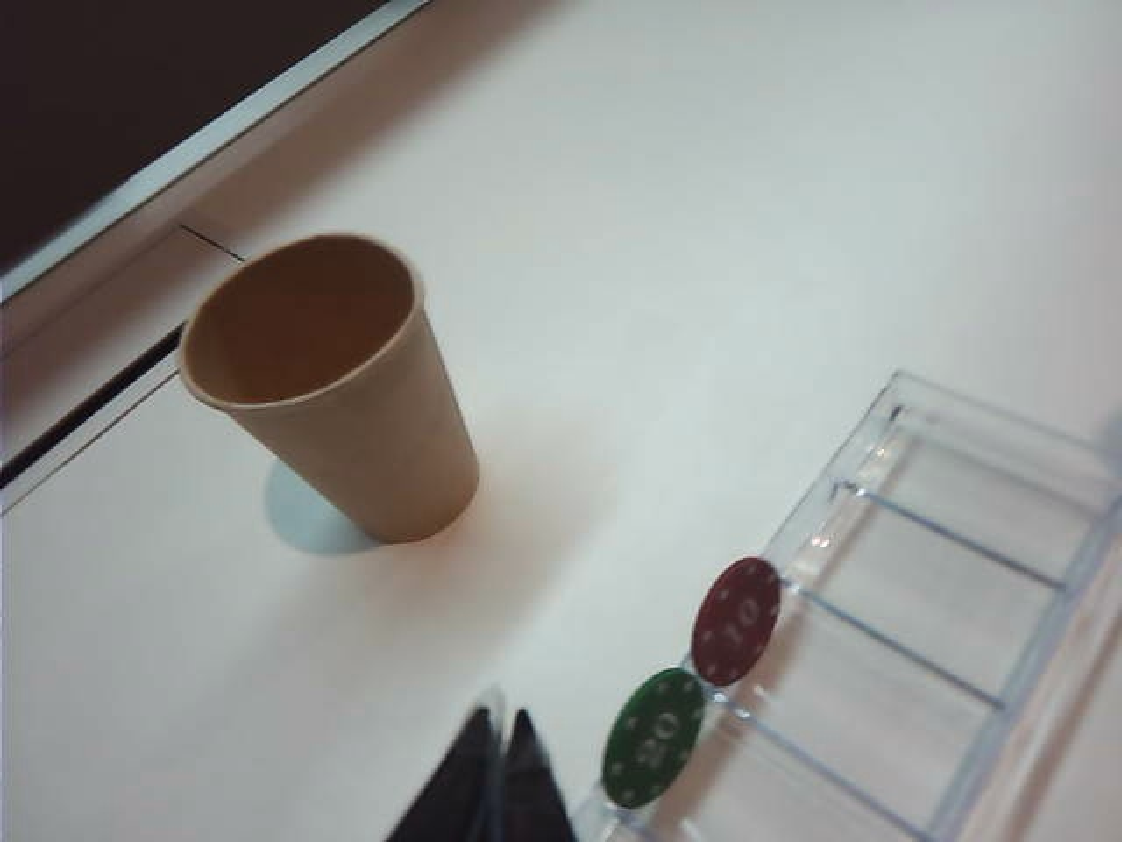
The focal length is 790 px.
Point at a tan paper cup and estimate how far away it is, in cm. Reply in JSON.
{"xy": [342, 395], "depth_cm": 21.9}
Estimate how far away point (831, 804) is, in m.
0.21
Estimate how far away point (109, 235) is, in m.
0.48
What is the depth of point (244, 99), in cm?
49.8
